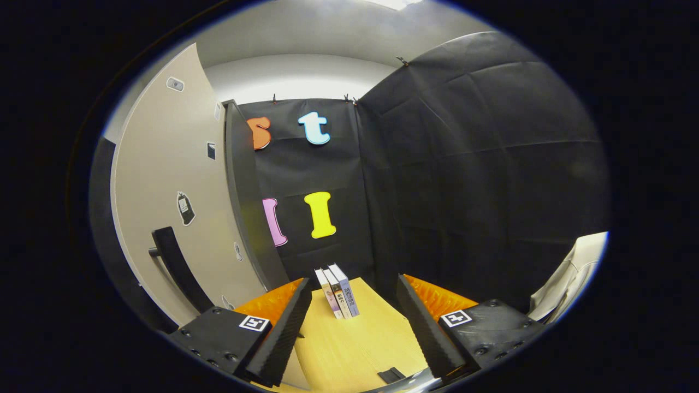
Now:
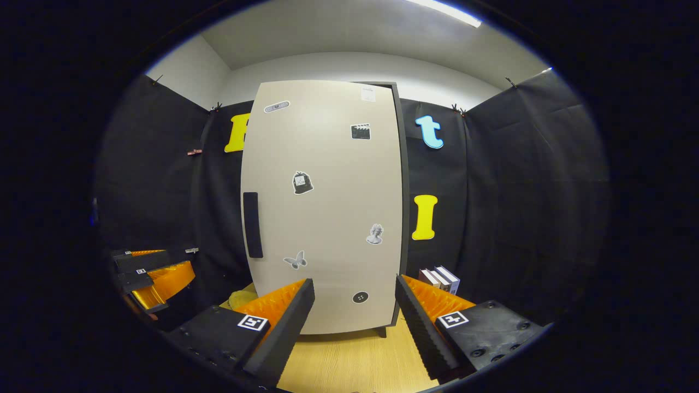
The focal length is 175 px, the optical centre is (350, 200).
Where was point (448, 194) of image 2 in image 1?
[342, 187]
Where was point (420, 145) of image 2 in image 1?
[304, 144]
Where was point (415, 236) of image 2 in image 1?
[314, 234]
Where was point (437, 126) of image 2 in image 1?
[323, 121]
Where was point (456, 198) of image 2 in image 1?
[353, 190]
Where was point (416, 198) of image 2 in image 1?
[306, 198]
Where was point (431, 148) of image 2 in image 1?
[315, 145]
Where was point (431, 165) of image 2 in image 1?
[318, 161]
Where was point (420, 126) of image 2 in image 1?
[303, 124]
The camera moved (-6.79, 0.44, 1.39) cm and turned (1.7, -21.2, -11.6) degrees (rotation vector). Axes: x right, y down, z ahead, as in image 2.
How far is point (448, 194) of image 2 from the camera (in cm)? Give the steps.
In image 1: (342, 187)
Lens distortion: too large to triangulate
Depth by eye ≈ 26.3 cm
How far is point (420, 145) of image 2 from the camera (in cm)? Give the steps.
In image 1: (304, 144)
Lens distortion: too large to triangulate
Depth by eye ≈ 26.0 cm
